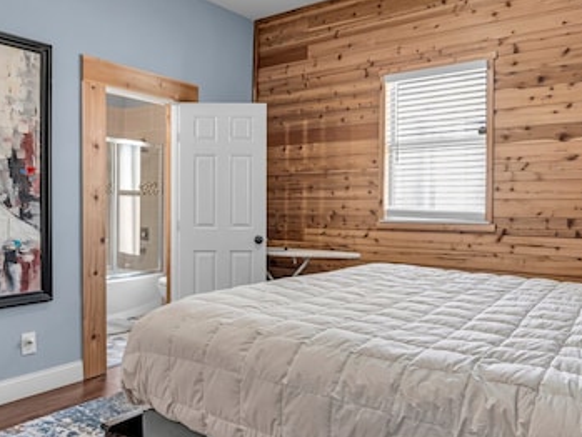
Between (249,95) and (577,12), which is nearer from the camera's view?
(577,12)

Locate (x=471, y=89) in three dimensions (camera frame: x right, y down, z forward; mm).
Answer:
(1366, -981, 3858)

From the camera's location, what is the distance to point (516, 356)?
1344mm

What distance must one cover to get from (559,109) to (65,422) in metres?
3.64

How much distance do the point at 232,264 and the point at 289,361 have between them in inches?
117

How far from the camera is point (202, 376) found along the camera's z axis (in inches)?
63.4

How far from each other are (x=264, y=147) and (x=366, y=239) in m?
1.20

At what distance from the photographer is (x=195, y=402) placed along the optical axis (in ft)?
5.29

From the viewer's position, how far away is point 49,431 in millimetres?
2666

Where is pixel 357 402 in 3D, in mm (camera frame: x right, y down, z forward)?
(170, 474, 1300)

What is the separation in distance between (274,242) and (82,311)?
1965 millimetres

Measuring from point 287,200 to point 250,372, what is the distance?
11.3ft

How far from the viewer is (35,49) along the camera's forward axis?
322cm

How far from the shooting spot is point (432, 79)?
405 centimetres

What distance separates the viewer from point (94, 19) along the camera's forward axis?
11.7ft

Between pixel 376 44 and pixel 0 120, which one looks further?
pixel 376 44

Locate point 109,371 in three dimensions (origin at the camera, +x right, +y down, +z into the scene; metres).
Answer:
(-1.35, 1.13, 3.72)

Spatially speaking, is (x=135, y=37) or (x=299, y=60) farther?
(x=299, y=60)

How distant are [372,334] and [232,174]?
3.05 metres

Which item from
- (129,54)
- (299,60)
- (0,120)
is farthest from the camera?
(299,60)

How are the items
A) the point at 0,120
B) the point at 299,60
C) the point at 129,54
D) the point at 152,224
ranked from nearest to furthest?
the point at 0,120 < the point at 129,54 < the point at 299,60 < the point at 152,224

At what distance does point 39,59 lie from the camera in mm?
3240

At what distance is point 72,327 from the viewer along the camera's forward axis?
348cm
